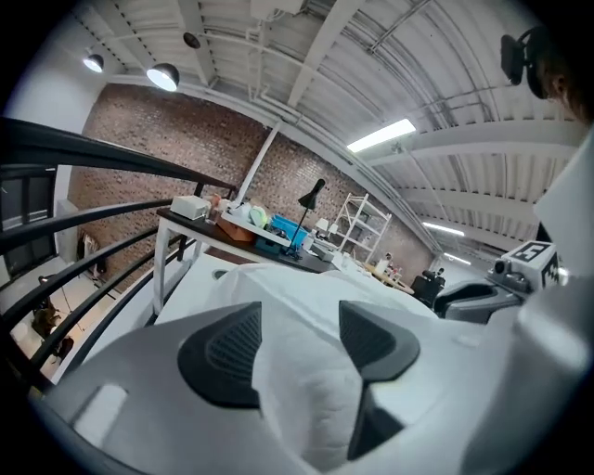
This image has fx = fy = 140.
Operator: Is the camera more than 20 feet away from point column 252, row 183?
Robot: no
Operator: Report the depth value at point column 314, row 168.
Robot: roughly 9.4 feet
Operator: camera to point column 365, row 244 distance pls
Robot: roughly 10.2 feet
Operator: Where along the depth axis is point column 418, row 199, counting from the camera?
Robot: roughly 9.5 feet
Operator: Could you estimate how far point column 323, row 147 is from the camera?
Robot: roughly 9.1 feet
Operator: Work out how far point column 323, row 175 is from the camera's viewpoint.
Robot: roughly 9.8 feet
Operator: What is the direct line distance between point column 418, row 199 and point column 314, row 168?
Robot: roughly 8.9 feet
